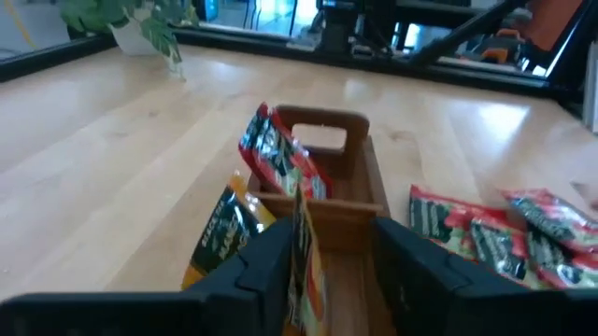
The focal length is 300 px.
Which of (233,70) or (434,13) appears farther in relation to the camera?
(434,13)

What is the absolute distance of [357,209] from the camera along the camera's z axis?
15.5cm

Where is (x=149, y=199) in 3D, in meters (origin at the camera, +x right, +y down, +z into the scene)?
(-0.111, 0.021, 0.220)

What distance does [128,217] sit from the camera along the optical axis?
0.20 m

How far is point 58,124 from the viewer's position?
29.3 centimetres

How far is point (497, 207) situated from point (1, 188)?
37.8cm

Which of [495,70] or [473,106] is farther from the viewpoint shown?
[495,70]

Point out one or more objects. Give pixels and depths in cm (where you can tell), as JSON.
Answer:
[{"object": "red sachet", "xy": [277, 159], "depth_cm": 18.2}, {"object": "upright orange sachet", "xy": [306, 266]}, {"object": "dark green sachet", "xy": [225, 224], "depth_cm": 12.7}]

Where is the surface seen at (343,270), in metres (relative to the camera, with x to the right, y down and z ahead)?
(0.025, 0.059, 0.179)

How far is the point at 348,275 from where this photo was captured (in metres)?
0.18

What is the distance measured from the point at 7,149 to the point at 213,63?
29.2cm

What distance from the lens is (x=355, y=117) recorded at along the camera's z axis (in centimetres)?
21.8

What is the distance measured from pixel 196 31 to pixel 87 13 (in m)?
0.20

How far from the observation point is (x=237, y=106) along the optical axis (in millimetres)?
359

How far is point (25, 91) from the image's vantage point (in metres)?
0.34

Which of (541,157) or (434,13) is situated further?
(434,13)

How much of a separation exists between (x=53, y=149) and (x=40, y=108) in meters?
0.10

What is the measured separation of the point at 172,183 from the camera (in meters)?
0.24
